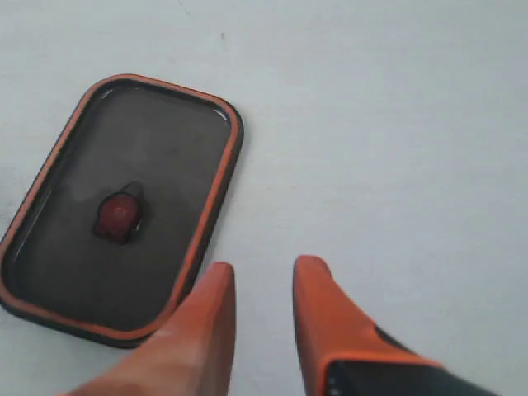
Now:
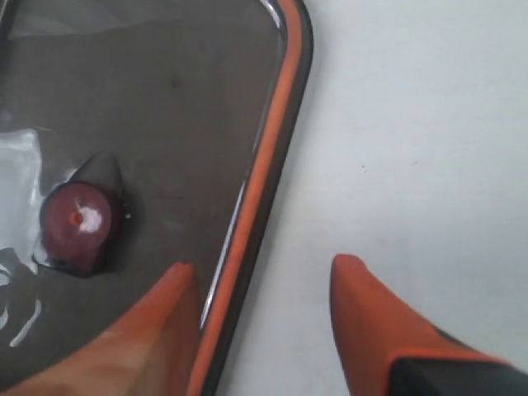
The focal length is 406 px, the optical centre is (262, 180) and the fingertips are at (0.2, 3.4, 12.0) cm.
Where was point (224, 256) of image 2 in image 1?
[192, 237]
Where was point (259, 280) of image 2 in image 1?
[211, 253]
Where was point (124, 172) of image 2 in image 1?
[144, 191]
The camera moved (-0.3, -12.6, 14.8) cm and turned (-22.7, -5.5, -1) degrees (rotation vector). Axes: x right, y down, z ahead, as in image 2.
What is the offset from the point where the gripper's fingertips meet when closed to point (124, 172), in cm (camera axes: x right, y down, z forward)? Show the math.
Same point in image 1: (144, 191)
Lens distortion: small
With the camera's turn undone = (144, 191) rotated by (22.7, 5.5, 1) degrees = (180, 23)
Parallax in y = 23 - 172 = -149 px
Pixels from centre = 23 - 180 = -157 px
Depth = (focal length × move down - pixels from centre × move ahead) / parallax = (406 × (-12.6) - (-157) × 14.8) / (-149) = (-5115.6 - (-2323.6)) / (-149) = -2792 / (-149) = 18.7 cm
Right of the camera = (x - centre x) × depth / focal length = (124 - 262) × 18.7 / 406 = -6.4 cm
Down from the camera = (y - centre y) × depth / focal length = (172 - 180) × 18.7 / 406 = -0.4 cm
From the fingertips = (right, down, depth) - fingertips = (-6.4, -0.4, 18.7) - (0.2, 3.4, 12.0) = (-6.6, -3.8, 6.7) cm
Would closing now pinch that exact spot? no
